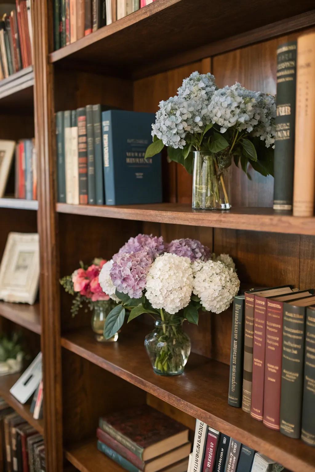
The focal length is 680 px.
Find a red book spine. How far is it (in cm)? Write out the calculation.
Pixel: (273, 365)
Endpoints: (272, 428), (275, 301)
Apparent size = √((275 - 272)² + (428 - 301)²) = 127 px
True size ≈ 22.9 cm
Depth = focal length · true size / apparent size = 680 · 22.9 / 127 = 122.6 cm
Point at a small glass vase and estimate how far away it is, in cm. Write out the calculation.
Pixel: (209, 182)
Endpoints: (203, 151), (213, 209)
Apparent size = √((213 - 203)² + (209 - 151)²) = 59 px
True size ≈ 11.9 cm
Depth = focal length · true size / apparent size = 680 · 11.9 / 59 = 137.2 cm
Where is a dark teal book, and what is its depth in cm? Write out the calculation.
Pixel: (90, 155)
Endpoints: (89, 104), (92, 204)
Apparent size = √((92 - 89)² + (204 - 104)²) = 100 px
True size ≈ 24.5 cm
Depth = focal length · true size / apparent size = 680 · 24.5 / 100 = 166.6 cm
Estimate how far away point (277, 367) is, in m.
1.22
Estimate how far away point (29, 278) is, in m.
2.25
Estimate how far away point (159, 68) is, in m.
1.79
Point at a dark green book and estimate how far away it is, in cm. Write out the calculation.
Pixel: (285, 126)
Endpoints: (282, 208), (287, 42)
Apparent size = √((287 - 282)² + (208 - 42)²) = 166 px
True size ≈ 28.5 cm
Depth = focal length · true size / apparent size = 680 · 28.5 / 166 = 116.7 cm
